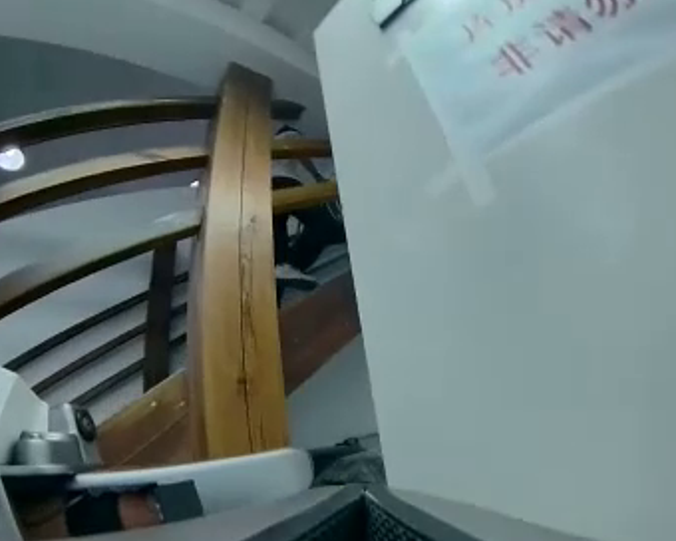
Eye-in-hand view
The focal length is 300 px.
> In terms of distance from the camera, by what margin does the surface at (299, 333) exceed the surface at (221, 231) (cm)?
About 12.5 centimeters.
> I want to know how far the surface at (235, 311) is from the camera. Report lengths in cm.
About 58.1 centimeters.
> Of the two, the surface at (468, 241) and the surface at (108, 430), which one is farther back?
The surface at (108, 430).
> Estimate the camera's range to the surface at (474, 335). Report lengths in cm.
About 19.5 centimeters.
